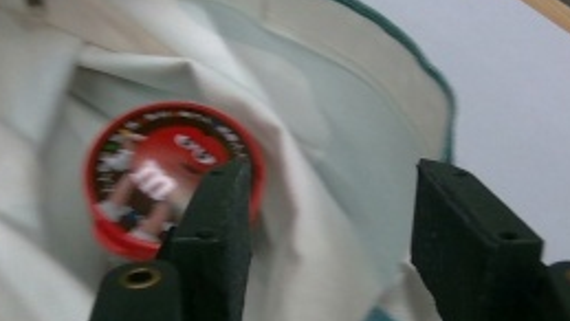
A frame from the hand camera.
the spot at (502,45) camera range (cm):
37.5
estimated depth of the spot at (91,104) (cm):
26.3
farther item, the spot at (27,80) vs the canister at (150,172):
spot at (27,80)
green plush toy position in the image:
Green plush toy not found.
